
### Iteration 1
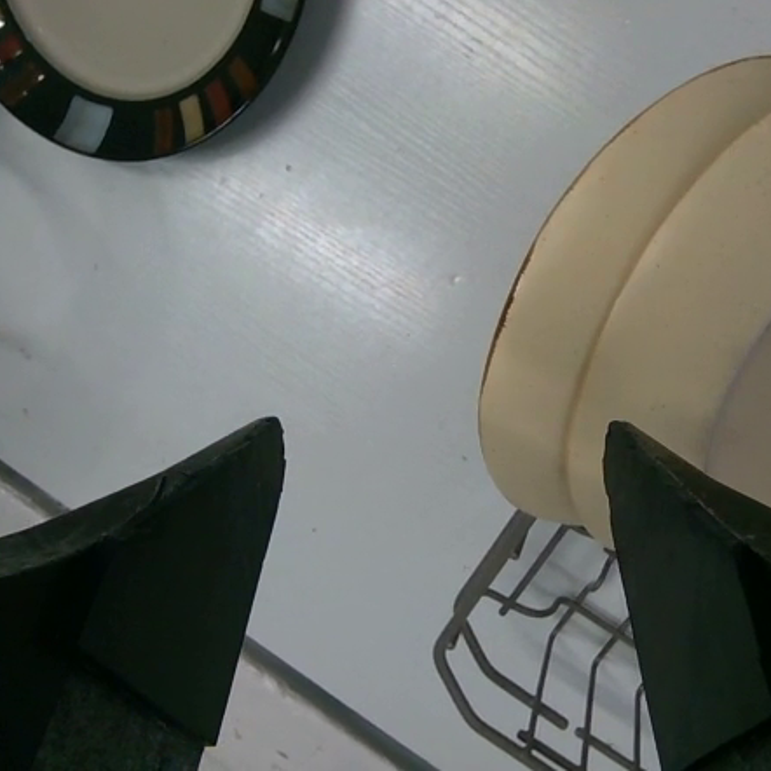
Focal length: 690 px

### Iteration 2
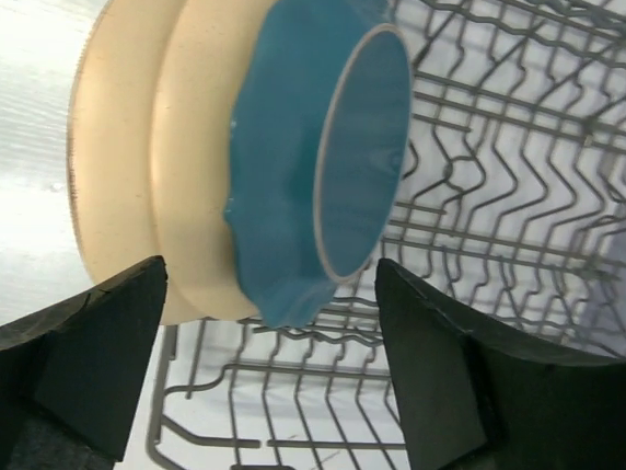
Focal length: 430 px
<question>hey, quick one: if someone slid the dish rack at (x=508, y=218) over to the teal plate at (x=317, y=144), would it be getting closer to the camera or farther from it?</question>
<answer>closer</answer>
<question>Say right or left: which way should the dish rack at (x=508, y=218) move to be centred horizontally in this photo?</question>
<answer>left</answer>
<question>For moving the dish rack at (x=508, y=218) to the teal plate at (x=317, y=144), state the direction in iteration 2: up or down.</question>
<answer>up</answer>
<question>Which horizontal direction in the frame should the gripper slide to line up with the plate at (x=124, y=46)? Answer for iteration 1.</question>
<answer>left</answer>
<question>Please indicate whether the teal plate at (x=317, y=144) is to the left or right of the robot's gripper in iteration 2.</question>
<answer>right</answer>
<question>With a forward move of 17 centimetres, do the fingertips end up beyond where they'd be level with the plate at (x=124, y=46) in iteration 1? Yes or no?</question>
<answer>No.</answer>
